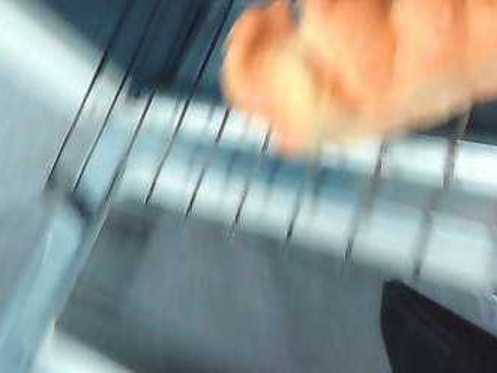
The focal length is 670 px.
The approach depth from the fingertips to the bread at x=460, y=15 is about 9 cm.
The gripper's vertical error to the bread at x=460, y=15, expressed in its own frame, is 4 cm up.
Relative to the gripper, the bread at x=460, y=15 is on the right.
